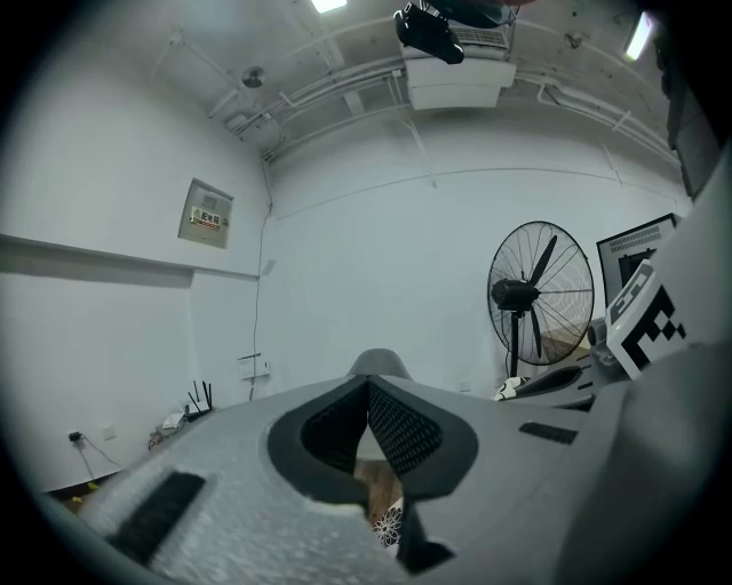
<question>Say the depth of the surface at (236, 151). Answer in a sentence.</question>
<answer>The distance between the camera and the surface at (236, 151) comes out to 4.4 ft.</answer>
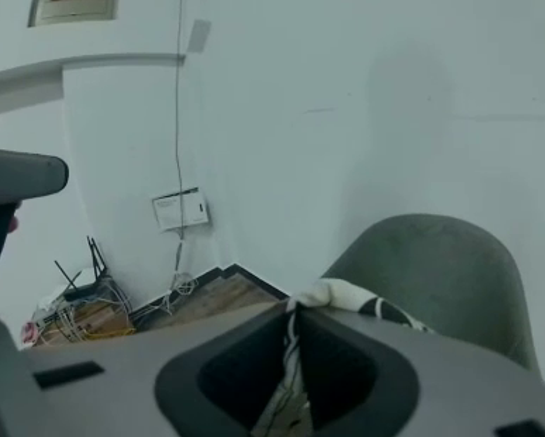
<question>Say the depth of the surface at (148, 285). Answer in a sentence.</question>
<answer>The distance between the camera and the surface at (148, 285) comes out to 4.1 ft.</answer>
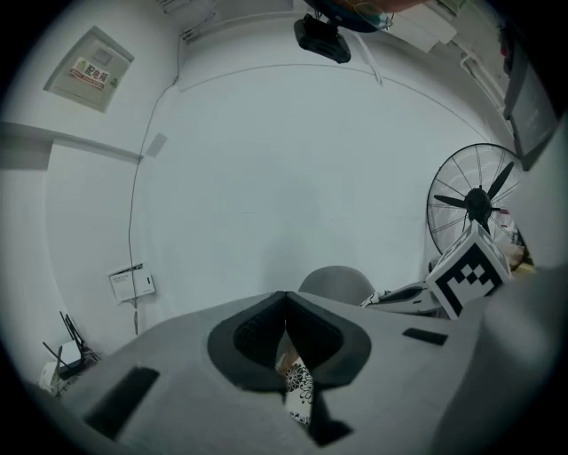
<question>Say the depth of the surface at (196, 185). Answer in a sentence.</question>
<answer>The distance between the camera and the surface at (196, 185) comes out to 2.5 ft.</answer>
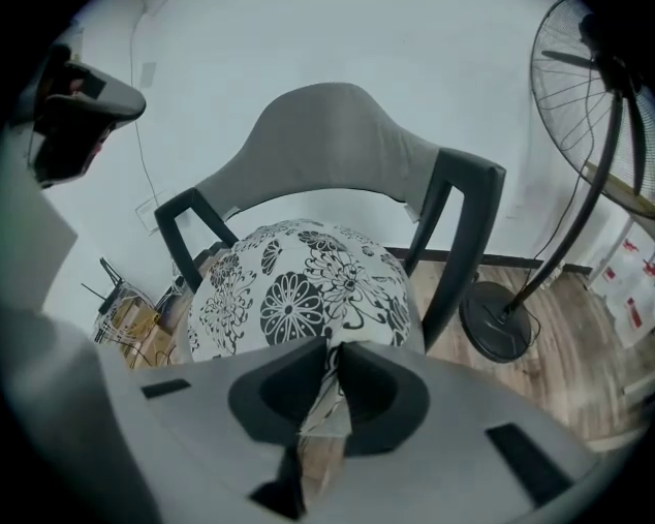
<question>Say the depth of the surface at (188, 241). Answer in a sentence.</question>
<answer>The distance between the camera and the surface at (188, 241) comes out to 3.5 ft.</answer>
